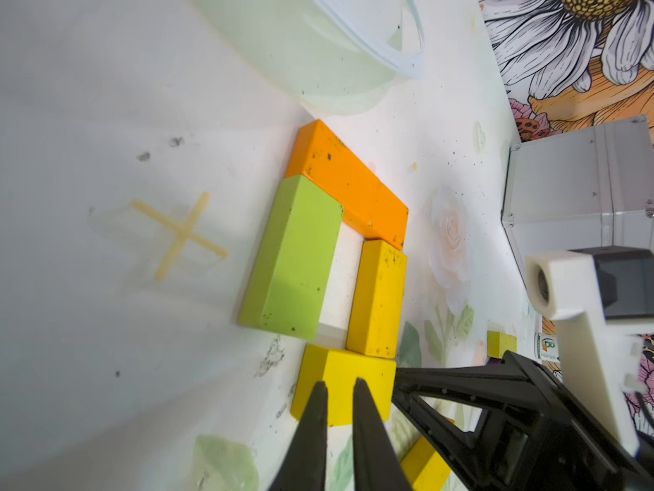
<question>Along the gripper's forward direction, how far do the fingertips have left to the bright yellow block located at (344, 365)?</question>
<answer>Approx. 29 millimeters</answer>
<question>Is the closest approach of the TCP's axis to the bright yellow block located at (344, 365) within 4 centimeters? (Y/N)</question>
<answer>Y</answer>
